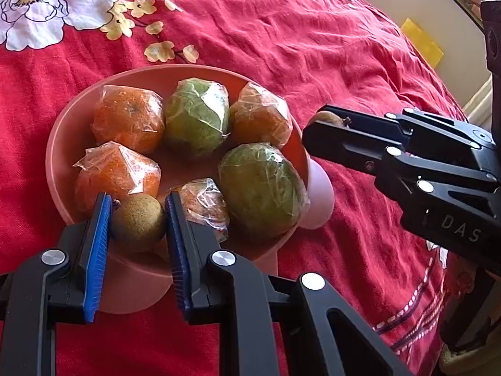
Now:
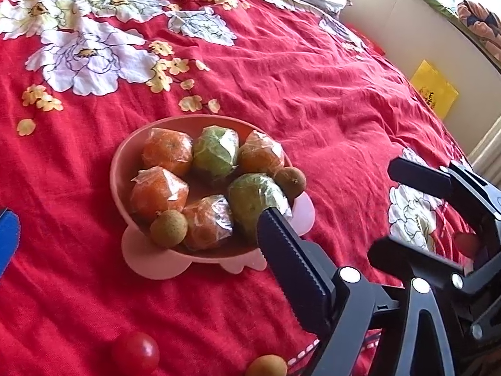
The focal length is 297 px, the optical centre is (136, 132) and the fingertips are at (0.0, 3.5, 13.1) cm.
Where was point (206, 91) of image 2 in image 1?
[179, 36]
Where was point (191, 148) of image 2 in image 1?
[161, 110]
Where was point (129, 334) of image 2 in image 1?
out of view
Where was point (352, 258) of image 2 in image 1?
[376, 248]
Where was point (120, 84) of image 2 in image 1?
[67, 33]
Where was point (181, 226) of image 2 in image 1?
[150, 229]
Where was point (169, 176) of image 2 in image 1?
[130, 155]
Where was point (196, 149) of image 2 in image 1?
[169, 112]
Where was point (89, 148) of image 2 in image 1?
[21, 120]
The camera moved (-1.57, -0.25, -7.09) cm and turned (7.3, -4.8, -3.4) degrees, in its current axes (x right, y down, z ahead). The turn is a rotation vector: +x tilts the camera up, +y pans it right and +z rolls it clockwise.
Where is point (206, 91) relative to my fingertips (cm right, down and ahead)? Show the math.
In image 1: (179, 36)
Lens distortion: too large to triangulate
Depth ≈ 29.9 cm
Right of the camera ≈ 7.3 cm
Down from the camera ≈ -4.2 cm
Offset = (right, down, depth) - fingertips = (7.3, -4.2, 29.9) - (0.0, 3.5, 13.1) = (7.3, -7.7, 16.8) cm
Between the fingers? no
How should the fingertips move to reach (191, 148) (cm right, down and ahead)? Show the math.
In image 1: (161, 110)
Lens distortion: small
With the camera's turn undone = (161, 110) rotated by (-7.3, 4.8, 3.4) degrees = (186, 150)
Shift in x = 186 - 191 = -5 px, too small to triangulate
Depth ≈ 23.2 cm
Right of the camera = (x - centre x) * depth / focal length = (191 - 136) * 23.2 / 297 = 4.3 cm
Down from the camera = (y - centre y) * depth / focal length = (148 - 132) * 23.2 / 297 = 1.2 cm
Offset = (right, down, depth) - fingertips = (4.3, 1.2, 23.2) - (0.0, 3.5, 13.1) = (4.3, -2.3, 10.1) cm
Between the fingers? no
